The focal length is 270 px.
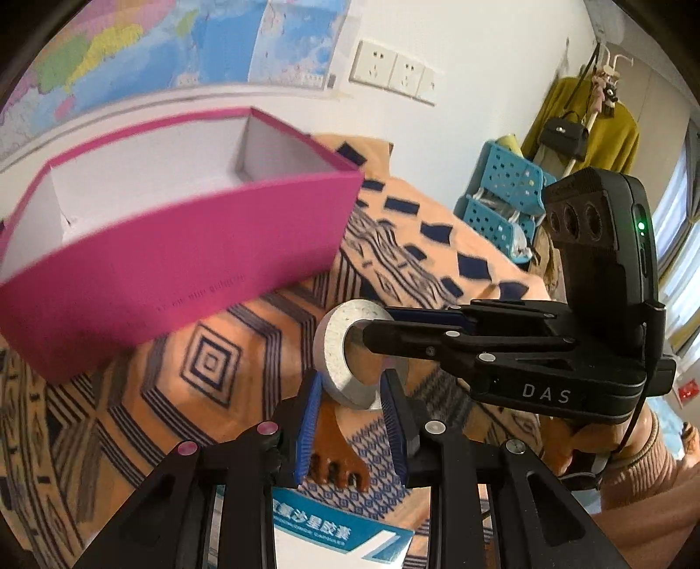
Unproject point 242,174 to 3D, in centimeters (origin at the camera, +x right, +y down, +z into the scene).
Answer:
(-16.0, -19.7, 33.9)

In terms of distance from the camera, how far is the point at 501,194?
73.1 cm

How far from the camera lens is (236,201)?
0.136 metres

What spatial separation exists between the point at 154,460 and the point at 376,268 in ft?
0.862

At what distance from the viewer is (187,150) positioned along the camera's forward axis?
259 mm

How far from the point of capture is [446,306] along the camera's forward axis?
0.270 m

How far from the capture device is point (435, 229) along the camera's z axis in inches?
14.96

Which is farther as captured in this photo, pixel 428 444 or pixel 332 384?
pixel 332 384

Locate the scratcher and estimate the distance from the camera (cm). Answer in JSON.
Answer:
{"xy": [337, 442], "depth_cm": 14.7}

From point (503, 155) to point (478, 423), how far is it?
2.744ft

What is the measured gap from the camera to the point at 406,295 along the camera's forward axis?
0.873 feet

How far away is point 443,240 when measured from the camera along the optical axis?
1.202 feet

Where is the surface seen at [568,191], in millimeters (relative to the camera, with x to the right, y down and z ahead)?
(113, -60, 97)

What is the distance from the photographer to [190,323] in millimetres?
183

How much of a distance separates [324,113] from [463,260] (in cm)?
33.7

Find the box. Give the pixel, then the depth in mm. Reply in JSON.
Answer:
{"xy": [175, 245], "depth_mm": 128}

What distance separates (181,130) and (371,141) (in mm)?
349

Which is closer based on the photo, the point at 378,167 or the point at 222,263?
the point at 222,263

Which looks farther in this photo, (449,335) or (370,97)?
(370,97)
